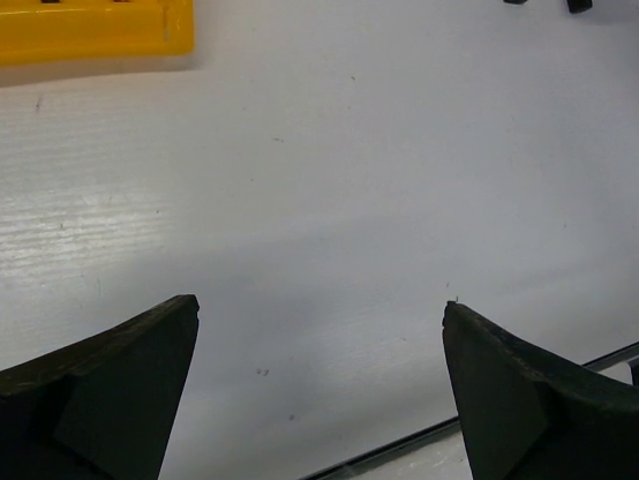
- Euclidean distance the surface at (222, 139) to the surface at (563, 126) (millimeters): 320
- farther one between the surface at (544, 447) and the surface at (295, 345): surface at (295, 345)
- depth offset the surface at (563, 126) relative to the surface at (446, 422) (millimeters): 57
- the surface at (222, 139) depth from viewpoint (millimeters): 304
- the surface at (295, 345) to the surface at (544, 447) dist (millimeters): 255
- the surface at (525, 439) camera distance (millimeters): 80
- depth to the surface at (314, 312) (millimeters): 324
